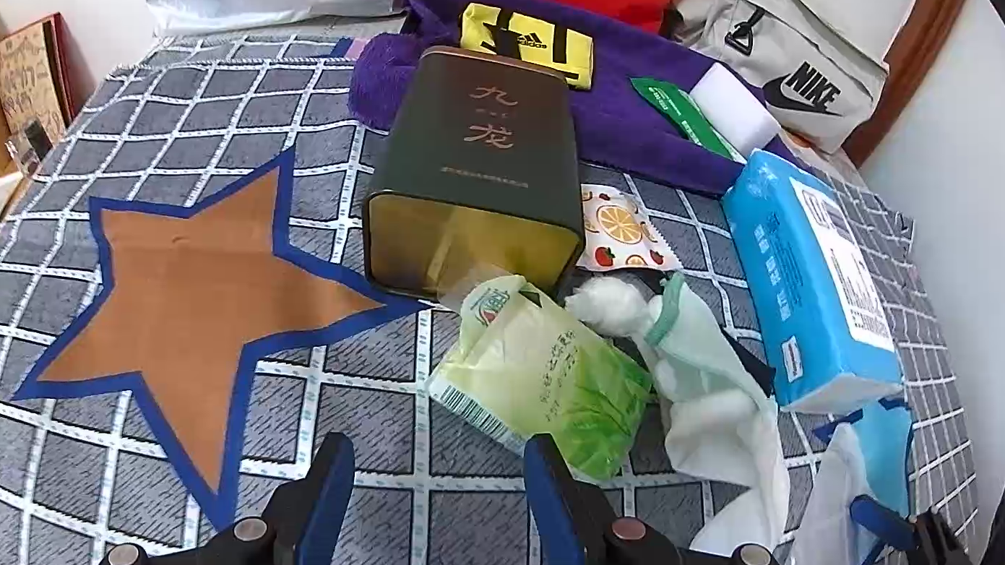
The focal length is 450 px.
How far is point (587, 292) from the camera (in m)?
0.19
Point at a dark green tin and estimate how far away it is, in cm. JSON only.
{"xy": [481, 177], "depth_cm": 15.0}
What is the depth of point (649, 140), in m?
0.23
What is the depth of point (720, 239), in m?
0.25
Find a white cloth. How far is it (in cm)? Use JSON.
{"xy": [712, 379], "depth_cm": 14.2}
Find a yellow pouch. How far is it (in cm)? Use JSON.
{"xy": [524, 40], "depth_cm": 29.4}
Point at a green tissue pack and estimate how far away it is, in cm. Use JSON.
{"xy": [539, 386], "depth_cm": 15.4}
